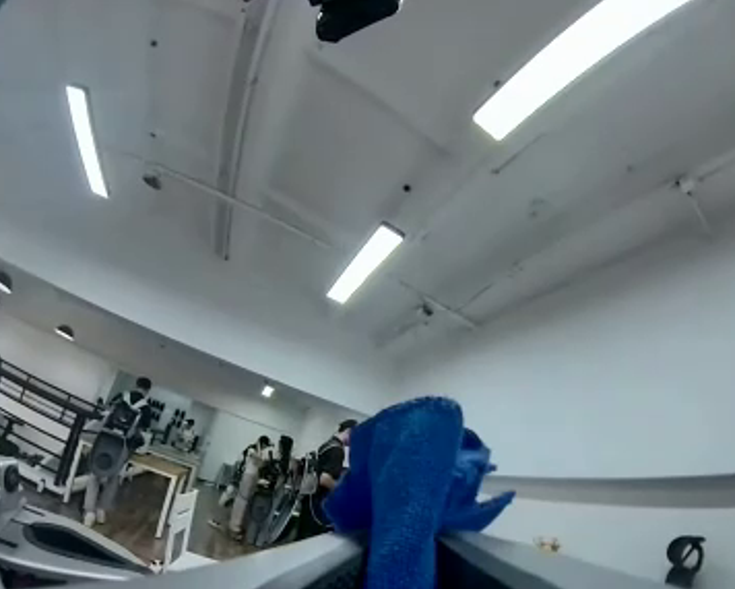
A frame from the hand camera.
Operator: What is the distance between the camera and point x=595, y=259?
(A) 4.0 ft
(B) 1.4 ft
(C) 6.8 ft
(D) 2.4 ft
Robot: C
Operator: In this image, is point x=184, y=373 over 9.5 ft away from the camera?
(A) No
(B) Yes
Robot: B
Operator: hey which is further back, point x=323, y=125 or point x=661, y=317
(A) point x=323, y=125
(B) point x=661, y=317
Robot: A
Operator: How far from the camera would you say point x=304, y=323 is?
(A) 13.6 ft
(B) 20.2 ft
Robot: A
